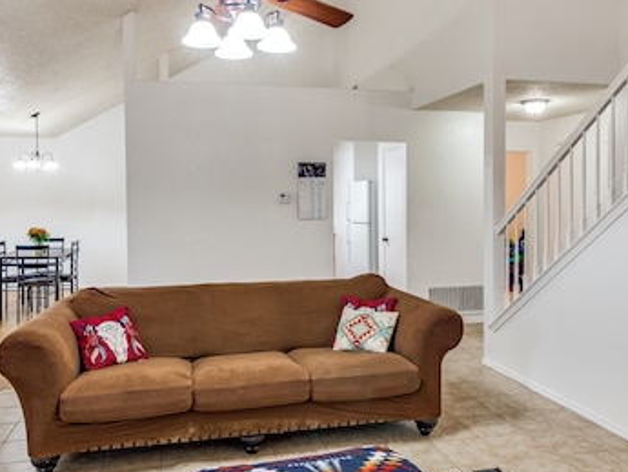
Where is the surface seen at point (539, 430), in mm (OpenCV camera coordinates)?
(1341, 1156, 3404)

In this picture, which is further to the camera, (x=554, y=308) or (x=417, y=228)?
(x=417, y=228)

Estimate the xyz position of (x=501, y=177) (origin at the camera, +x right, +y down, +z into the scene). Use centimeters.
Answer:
(154, -48, 460)

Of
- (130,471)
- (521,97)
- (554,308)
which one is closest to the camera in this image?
(130,471)

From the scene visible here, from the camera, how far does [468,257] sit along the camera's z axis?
617cm

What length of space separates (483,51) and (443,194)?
6.13ft

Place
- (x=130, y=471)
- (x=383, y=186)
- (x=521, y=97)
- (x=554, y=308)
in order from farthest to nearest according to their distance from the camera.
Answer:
1. (x=383, y=186)
2. (x=521, y=97)
3. (x=554, y=308)
4. (x=130, y=471)

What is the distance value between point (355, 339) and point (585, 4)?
3.42m

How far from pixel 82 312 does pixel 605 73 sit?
448 cm

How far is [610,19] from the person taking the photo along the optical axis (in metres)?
4.67

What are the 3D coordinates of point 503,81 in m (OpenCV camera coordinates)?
(1.50, -1.23, 4.42)

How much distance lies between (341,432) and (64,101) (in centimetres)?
541

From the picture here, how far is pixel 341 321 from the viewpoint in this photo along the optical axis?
3672 millimetres

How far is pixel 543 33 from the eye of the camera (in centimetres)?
452

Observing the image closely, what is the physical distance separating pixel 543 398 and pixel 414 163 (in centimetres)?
285

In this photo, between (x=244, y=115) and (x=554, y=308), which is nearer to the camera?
(x=554, y=308)

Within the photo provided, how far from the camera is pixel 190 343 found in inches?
140

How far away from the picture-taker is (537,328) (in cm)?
408

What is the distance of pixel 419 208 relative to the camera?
237 inches

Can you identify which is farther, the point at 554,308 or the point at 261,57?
the point at 261,57

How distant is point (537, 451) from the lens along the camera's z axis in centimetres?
315

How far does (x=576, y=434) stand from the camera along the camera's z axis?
335 centimetres

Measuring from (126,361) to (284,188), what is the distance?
2.86m
